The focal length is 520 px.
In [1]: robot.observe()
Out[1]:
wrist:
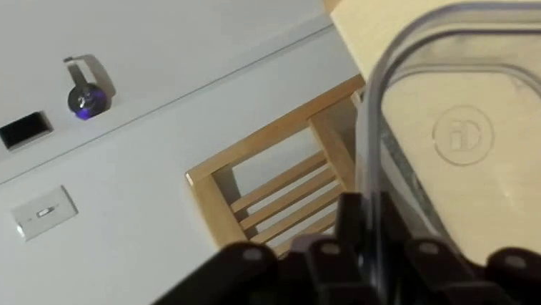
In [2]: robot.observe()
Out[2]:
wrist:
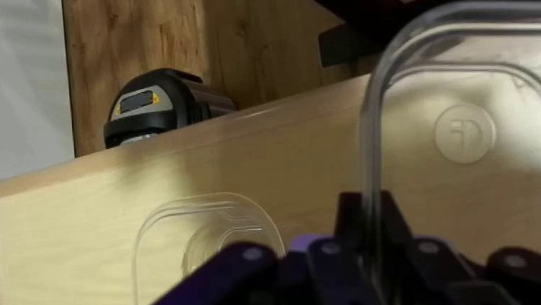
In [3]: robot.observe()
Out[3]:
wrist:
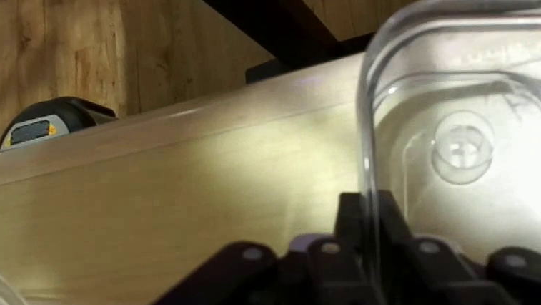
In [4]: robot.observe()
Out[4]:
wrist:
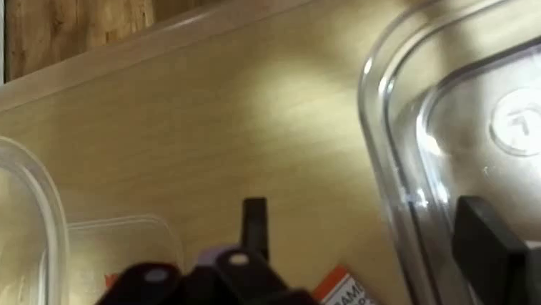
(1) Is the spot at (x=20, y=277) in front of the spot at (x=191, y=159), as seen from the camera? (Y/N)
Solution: N.
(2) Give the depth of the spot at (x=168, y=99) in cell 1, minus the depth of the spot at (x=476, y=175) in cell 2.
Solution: 3.3ft.
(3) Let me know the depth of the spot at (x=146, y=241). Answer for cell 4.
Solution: 0.8ft.
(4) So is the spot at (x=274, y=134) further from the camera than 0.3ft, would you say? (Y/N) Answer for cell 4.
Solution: Y.
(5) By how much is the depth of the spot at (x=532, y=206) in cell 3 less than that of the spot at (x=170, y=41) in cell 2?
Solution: 4.4ft.
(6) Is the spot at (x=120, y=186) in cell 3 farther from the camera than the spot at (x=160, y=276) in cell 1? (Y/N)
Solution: N.
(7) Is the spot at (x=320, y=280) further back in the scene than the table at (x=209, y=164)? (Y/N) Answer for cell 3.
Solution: N.
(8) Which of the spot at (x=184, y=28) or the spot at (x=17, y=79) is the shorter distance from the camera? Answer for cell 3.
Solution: The spot at (x=184, y=28).
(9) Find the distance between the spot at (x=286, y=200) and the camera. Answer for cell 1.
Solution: 4.2ft.
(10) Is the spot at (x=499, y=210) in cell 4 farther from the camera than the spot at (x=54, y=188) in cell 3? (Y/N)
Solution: N.
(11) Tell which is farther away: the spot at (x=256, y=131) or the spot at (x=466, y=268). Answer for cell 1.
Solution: The spot at (x=256, y=131).
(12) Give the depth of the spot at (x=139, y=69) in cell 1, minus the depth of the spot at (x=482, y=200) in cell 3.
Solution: 3.8ft.
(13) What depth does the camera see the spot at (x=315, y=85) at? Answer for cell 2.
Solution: 4.2ft.
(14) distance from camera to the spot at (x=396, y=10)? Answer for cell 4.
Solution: 0.7ft.
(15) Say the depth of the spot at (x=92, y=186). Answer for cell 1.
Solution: 4.1ft.
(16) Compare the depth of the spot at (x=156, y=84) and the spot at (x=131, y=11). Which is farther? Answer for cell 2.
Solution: The spot at (x=131, y=11).
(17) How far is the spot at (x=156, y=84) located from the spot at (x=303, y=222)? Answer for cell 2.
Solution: 2.9ft.
